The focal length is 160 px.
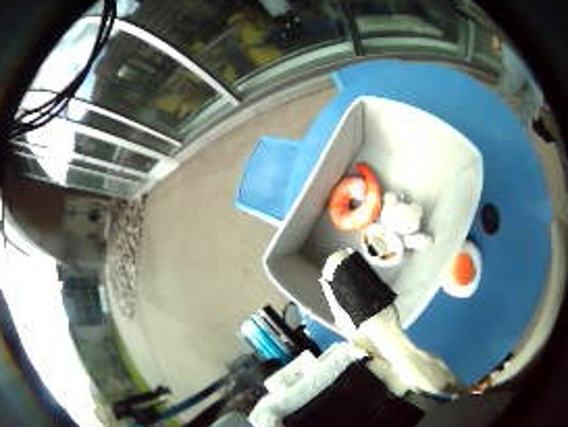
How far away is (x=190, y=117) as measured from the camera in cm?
169.2

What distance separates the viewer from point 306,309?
211mm

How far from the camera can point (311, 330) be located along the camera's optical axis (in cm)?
34.8

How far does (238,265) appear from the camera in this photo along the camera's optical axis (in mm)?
1451

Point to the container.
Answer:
(435, 148)

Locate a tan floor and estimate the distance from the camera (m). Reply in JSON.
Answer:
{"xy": [182, 244], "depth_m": 1.973}

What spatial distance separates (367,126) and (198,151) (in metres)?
2.422

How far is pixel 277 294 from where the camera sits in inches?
48.37

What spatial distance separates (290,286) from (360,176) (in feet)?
0.921

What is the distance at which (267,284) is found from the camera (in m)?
1.286

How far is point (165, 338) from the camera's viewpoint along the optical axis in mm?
2137

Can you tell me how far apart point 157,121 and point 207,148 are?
81.5 centimetres

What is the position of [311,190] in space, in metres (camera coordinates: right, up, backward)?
(0.044, 0.037, -0.253)

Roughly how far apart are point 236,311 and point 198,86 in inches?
93.89

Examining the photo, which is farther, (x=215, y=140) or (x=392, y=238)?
(x=215, y=140)

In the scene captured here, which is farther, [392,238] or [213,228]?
[213,228]

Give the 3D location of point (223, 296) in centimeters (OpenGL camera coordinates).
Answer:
(-64.2, -88.0, -149.1)

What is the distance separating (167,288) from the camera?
210.4 cm

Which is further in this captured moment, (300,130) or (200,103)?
(200,103)
